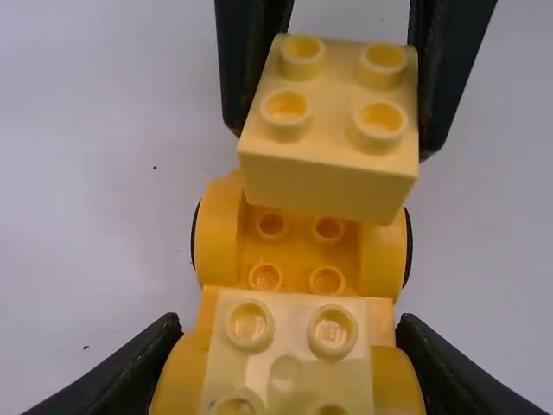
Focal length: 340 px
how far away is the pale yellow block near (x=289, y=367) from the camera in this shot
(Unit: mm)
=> It's 65 mm away.
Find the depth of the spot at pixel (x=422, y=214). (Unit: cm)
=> I'd say 12.6 cm.
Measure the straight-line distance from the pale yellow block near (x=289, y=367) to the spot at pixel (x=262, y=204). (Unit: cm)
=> About 3.4 cm, straight-line.
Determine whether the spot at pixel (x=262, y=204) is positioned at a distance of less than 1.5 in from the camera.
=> no
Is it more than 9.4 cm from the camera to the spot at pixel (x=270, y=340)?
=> no
